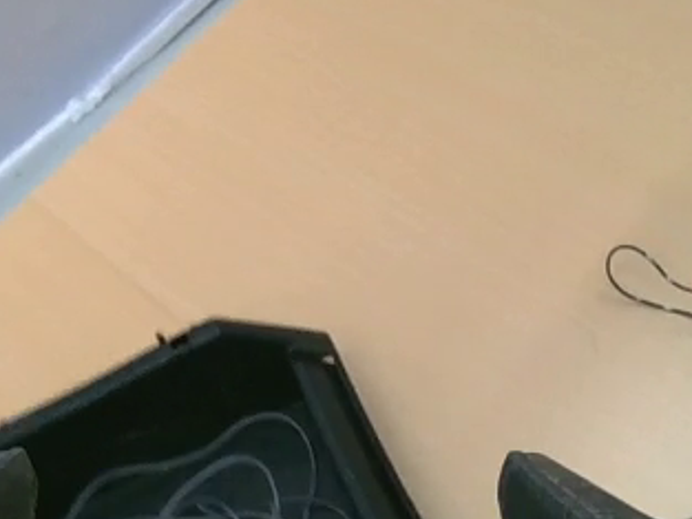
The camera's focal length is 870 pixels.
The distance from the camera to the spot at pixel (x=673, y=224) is 41.8 centimetres.
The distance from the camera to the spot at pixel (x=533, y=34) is 50.0 centimetres.
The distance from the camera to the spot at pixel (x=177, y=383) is 35.6 centimetres.
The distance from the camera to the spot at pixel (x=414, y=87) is 49.8 centimetres.
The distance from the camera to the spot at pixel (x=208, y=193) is 48.7 centimetres.
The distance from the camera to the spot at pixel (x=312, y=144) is 49.1 centimetres.
